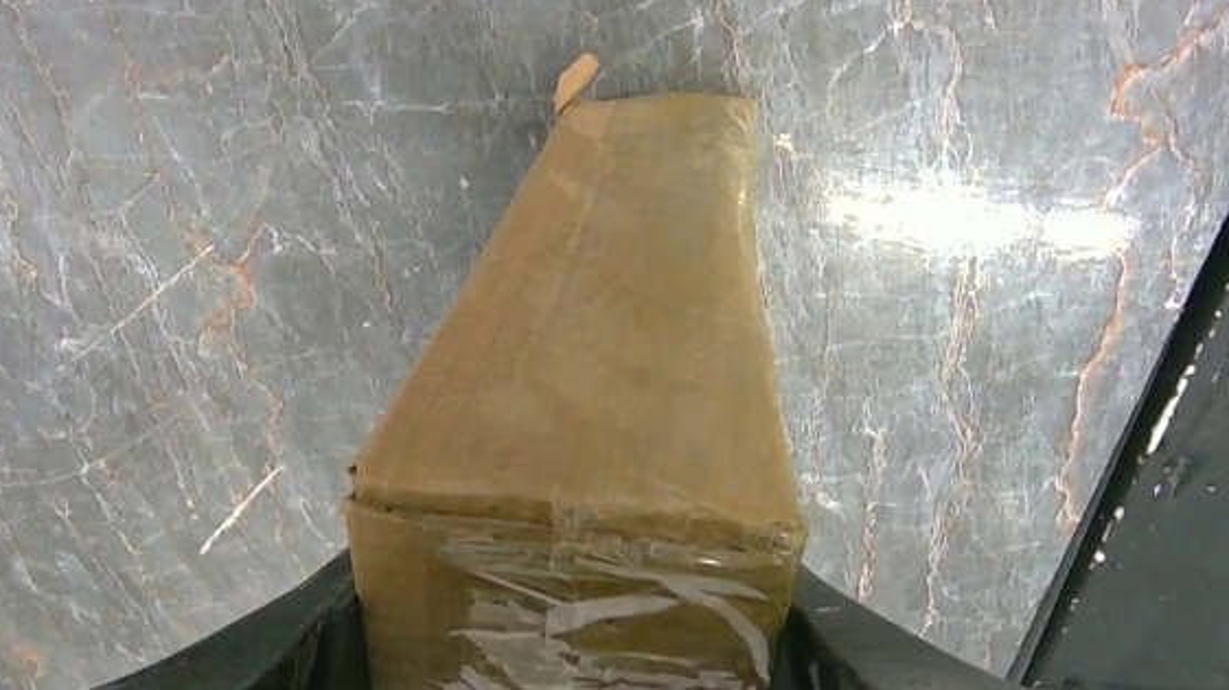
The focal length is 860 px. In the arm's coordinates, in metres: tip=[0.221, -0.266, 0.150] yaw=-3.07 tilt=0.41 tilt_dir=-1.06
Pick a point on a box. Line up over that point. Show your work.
Box: pixel (575, 522)
Spot straight below the gripper: (565, 524)
Offset right in the image ≈ 0.010 m
Offset up in the image ≈ 0.034 m
Image right, in the arm's axes = (cos(yaw), sin(yaw)) = (cos(-3.07), sin(-3.07)) = (-0.997, -0.072)
Image up, in the arm's axes = (-sin(yaw), cos(yaw)) = (0.072, -0.997)
Move = offset right × image right + offset up × image up = 0.010 × (-0.997, -0.072) + 0.034 × (0.072, -0.997) = (-0.008, -0.035) m
Goal = tip + move = (0.221, -0.266) + (-0.008, -0.035) = (0.213, -0.301) m
Distance to move = √((-0.008)² + (-0.035)²) = 0.036 m
Lined up before moving (within 0.02 m)? 0.036 ≥ 0.02, so no
